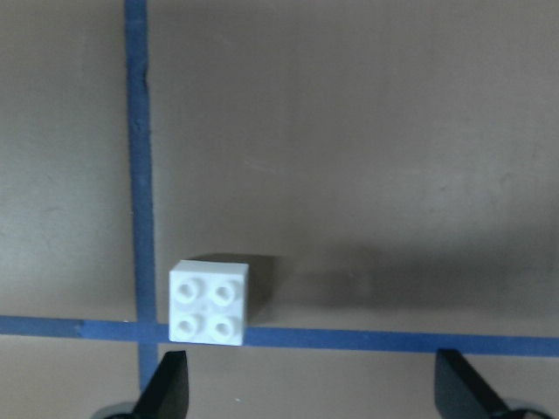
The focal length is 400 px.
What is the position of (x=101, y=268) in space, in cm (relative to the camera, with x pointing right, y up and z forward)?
(-8.7, -2.8, 19.3)

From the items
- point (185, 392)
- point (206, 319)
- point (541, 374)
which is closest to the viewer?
point (185, 392)

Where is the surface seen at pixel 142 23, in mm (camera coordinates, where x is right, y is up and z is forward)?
(-62, 82, 177)

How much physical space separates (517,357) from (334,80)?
0.156 meters

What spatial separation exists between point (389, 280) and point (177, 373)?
104 mm

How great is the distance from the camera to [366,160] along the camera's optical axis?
0.597ft

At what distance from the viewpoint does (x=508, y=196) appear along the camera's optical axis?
182 mm

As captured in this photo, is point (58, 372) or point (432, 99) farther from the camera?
point (58, 372)

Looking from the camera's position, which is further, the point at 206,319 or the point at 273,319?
the point at 273,319

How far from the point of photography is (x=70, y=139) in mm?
186

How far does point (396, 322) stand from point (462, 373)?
0.065 meters

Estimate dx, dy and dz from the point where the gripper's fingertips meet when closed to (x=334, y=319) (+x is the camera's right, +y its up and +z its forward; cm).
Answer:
(1.3, 0.6, 3.1)

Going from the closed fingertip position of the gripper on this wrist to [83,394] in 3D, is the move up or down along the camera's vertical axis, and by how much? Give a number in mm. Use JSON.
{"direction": "down", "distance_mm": 34}

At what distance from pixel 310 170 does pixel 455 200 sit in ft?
0.220

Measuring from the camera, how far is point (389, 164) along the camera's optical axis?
0.597ft

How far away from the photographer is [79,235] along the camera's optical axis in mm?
191

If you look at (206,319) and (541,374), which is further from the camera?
(541,374)

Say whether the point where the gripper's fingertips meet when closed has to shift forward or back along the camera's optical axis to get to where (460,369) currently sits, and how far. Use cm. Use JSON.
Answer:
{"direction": "back", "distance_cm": 3.2}

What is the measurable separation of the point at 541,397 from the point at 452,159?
0.124 m

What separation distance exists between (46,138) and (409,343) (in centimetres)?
19.5

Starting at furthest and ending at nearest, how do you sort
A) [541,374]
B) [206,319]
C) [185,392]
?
[541,374] → [206,319] → [185,392]

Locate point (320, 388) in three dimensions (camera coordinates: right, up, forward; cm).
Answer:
(1.8, -8.8, 19.7)

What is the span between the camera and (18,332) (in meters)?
0.198

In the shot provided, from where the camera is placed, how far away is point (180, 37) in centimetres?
17.7

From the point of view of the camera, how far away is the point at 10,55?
18.2 cm

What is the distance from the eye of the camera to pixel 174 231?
0.620 feet

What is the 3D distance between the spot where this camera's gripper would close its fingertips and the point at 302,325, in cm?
3.3
